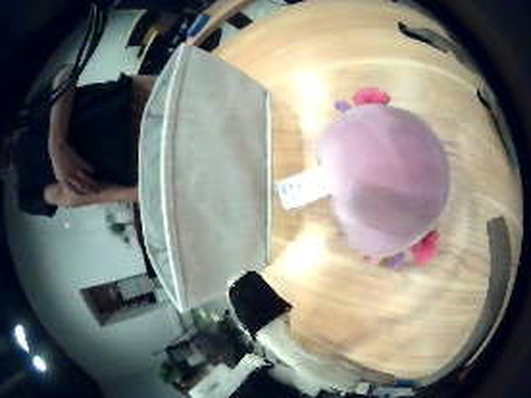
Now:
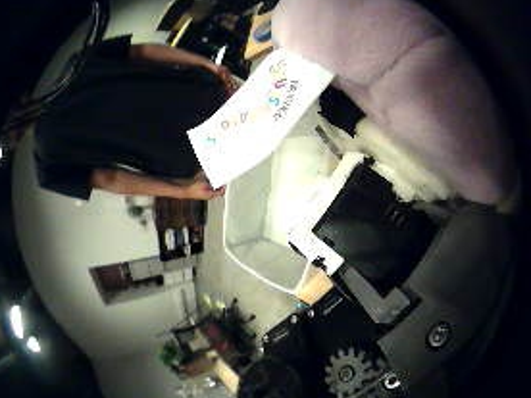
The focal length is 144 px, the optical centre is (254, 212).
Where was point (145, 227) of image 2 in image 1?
[128, 244]
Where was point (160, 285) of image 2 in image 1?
[152, 302]
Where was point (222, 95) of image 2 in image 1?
[145, 94]
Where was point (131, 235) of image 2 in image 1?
[116, 253]
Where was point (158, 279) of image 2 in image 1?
[150, 297]
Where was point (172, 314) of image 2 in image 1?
[167, 330]
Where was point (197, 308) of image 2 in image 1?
[194, 323]
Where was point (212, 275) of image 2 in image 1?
hidden
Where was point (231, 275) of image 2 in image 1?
hidden
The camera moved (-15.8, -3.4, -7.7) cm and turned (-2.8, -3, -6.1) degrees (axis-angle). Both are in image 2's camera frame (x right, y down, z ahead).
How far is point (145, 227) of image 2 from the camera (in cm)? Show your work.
In image 1: (128, 244)
Lens distortion: too large to triangulate
Estimated depth ≈ 193.4 cm
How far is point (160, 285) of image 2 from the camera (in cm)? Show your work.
In image 1: (152, 302)
Lens distortion: too large to triangulate
Estimated depth ≈ 267.5 cm
